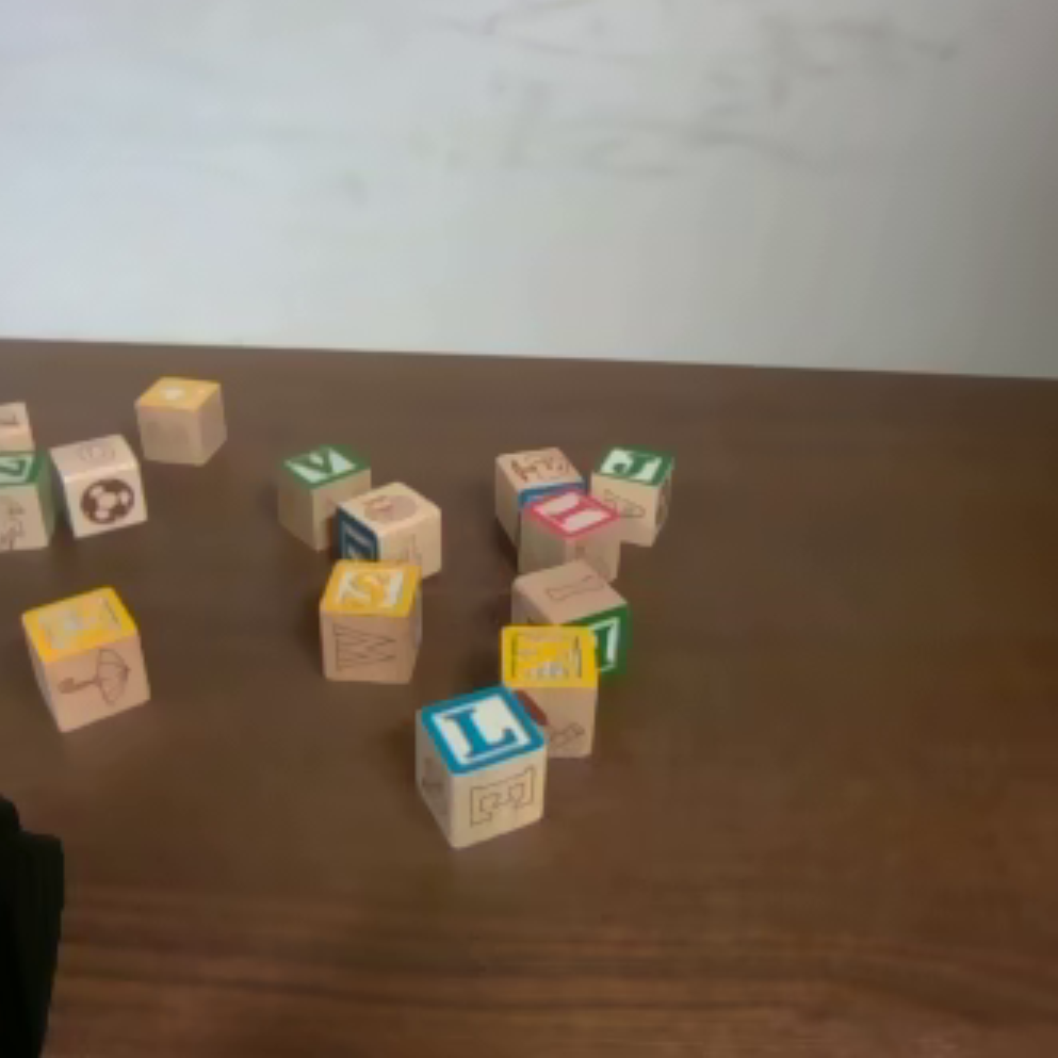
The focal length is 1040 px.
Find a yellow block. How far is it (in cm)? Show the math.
Location: (544, 653)
Endpoints: (503, 658), (596, 658)
Size in pixels = 596 - 503 = 93 px
True size ≈ 3.0 cm
Depth = focal length * true size / size in pixels = 1040 * 3.0 / 93 = 33.5 cm
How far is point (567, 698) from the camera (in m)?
0.329
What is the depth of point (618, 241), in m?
0.596
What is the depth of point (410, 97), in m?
0.555
